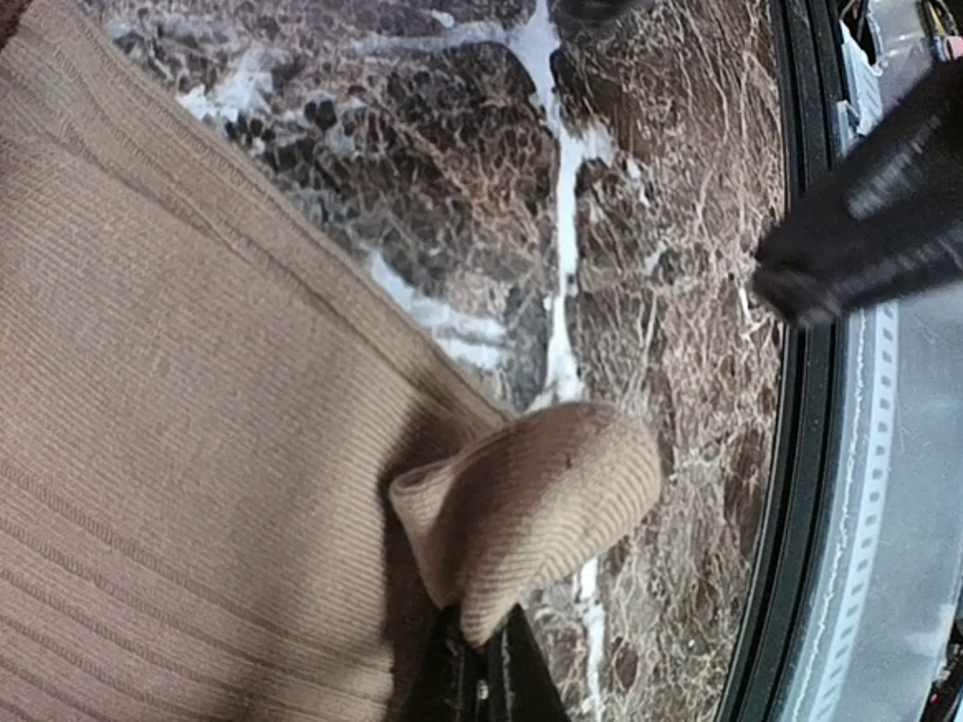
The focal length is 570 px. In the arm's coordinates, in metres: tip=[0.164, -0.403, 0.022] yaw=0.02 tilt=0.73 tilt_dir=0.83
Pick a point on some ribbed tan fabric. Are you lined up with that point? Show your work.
Ribbed tan fabric: pixel (194, 403)
Going straight down, the gripper lands at: (451, 604)
Offset right in the image ~ -0.045 m
Offset up in the image ~ 0.040 m
Image right, in the arm's axes = (cos(yaw), sin(yaw)) = (cos(0.02), sin(0.02)) = (1.000, 0.020)
Image up, in the arm's axes = (-sin(yaw), cos(yaw)) = (-0.020, 1.000)
Move = offset right * image right + offset up * image up = -0.045 * (1.000, 0.020) + 0.040 * (-0.020, 1.000) = (-0.046, 0.039) m
New position = tip + move = (0.164, -0.403) + (-0.046, 0.039) = (0.118, -0.364) m
Distance to move = sqrt((-0.046)**2 + 0.039**2) = 0.060 m
Lined up (within 0.02 m)? 0.060 >= 0.02, so no
